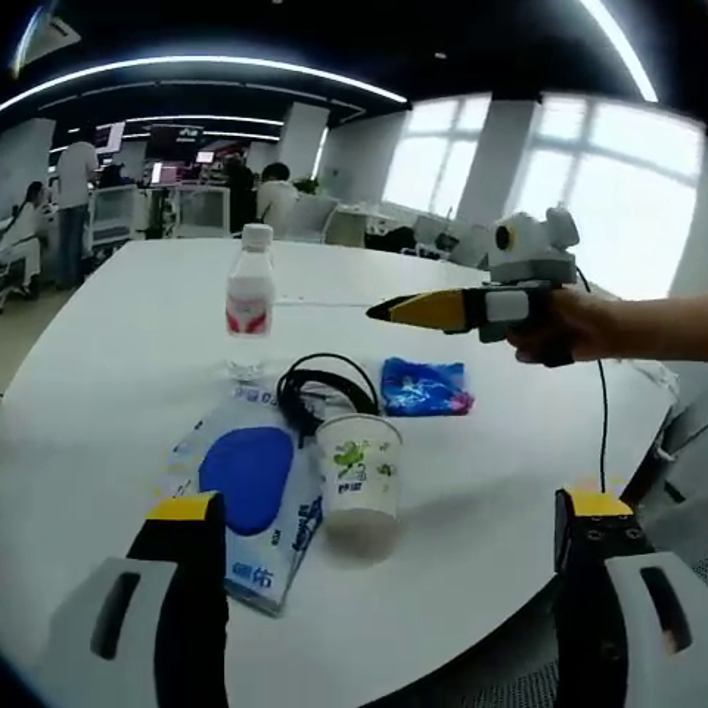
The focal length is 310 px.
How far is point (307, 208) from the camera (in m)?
1.997
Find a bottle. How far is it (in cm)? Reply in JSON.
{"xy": [250, 298], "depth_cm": 29.4}
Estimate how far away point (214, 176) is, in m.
4.519
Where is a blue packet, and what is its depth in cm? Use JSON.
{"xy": [416, 390], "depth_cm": 39.4}
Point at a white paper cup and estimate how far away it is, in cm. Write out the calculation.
Pixel: (360, 446)
Edges: (322, 479), (399, 483)
Span in the image = √((399 - 322)² + (483 - 479)²) = 77 px
Real span ≈ 5.6 cm
Depth = focal length · real span / span in the image = 310 · 5.6 / 77 = 22.5 cm
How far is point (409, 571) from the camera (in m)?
0.200
